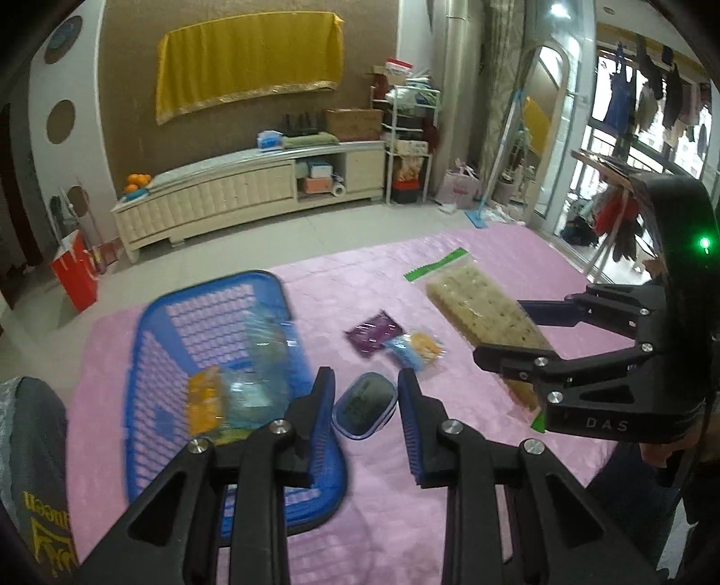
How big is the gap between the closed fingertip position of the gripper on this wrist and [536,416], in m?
0.11

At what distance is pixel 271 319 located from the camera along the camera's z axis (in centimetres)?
28.4

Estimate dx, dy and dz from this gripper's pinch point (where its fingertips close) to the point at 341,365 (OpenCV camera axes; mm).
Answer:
(-30, 50, 231)

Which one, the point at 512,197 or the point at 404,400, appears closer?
the point at 404,400

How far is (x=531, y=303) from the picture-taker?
174 millimetres

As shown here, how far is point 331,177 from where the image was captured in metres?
1.56

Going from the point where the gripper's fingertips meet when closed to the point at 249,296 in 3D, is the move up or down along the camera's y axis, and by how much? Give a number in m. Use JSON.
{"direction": "up", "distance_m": 0.040}

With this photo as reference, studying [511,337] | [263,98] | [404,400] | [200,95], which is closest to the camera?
[404,400]

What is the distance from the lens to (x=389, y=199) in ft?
5.81

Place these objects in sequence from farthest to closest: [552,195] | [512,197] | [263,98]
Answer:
1. [512,197]
2. [552,195]
3. [263,98]

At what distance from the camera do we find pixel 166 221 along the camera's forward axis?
1.23m

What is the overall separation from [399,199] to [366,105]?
0.75m

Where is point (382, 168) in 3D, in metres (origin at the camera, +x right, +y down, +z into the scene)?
(0.116, -0.864, 1.646)

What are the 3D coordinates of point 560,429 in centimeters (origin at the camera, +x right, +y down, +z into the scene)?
(8.4, 5.5, 8.7)

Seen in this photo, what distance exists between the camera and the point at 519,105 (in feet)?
4.57

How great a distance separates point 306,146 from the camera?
1382 millimetres

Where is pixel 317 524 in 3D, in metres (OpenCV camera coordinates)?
(-0.029, 0.135, 0.125)

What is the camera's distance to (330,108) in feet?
5.00

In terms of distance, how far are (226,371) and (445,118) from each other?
6.329ft

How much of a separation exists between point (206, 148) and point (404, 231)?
1381mm

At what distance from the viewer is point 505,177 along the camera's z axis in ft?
6.35

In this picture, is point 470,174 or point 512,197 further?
point 512,197

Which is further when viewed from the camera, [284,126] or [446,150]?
[446,150]

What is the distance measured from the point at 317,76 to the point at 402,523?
6.504 feet

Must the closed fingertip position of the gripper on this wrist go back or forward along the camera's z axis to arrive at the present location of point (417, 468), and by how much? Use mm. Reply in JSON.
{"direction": "back", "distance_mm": 59}

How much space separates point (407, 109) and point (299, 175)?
0.79m

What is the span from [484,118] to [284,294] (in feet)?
6.87
